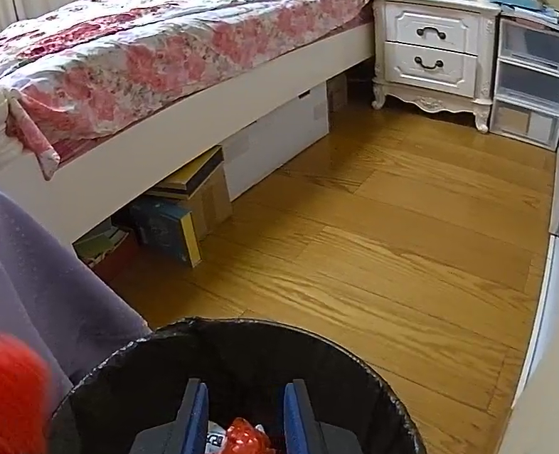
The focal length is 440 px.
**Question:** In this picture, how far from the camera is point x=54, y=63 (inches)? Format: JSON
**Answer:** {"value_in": 28.4}

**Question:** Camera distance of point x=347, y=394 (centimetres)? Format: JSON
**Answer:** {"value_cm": 30.7}

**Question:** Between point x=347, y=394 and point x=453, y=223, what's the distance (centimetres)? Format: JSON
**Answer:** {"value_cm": 102.4}

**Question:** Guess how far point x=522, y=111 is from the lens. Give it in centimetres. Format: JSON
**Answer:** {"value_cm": 157.9}

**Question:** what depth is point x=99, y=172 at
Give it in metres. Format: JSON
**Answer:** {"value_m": 0.861}

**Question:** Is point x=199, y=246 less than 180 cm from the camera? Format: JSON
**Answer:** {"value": true}

